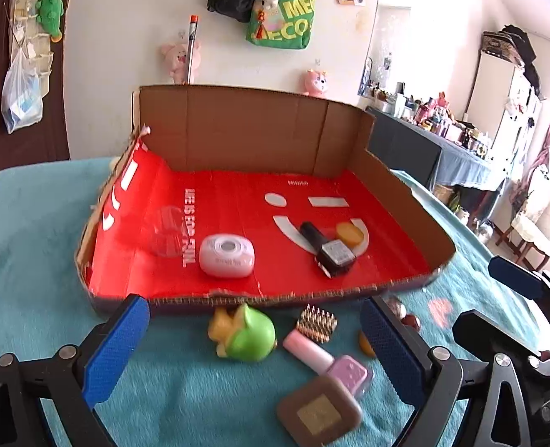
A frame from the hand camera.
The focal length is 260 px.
Can you tell me whether the studded cap near (x=316, y=323) or the brown case near (x=320, y=413) is closer to the camera? Reply in plain English. -> Out of the studded cap near (x=316, y=323) and the brown case near (x=320, y=413), closest to the camera is the brown case.
Say which is more distant from the camera: the red floor near (x=238, y=192) or the black nail polish bottle near (x=328, y=248). Reply in plain English. -> Depth comparison of the red floor near (x=238, y=192) and the black nail polish bottle near (x=328, y=248): the farther is the red floor.
Checking: how far is the green toy near (x=249, y=332) from my camera right now? A rough figure will do. Reply in plain English. -> As far as I can tell, the green toy near (x=249, y=332) is 16 centimetres from the camera.
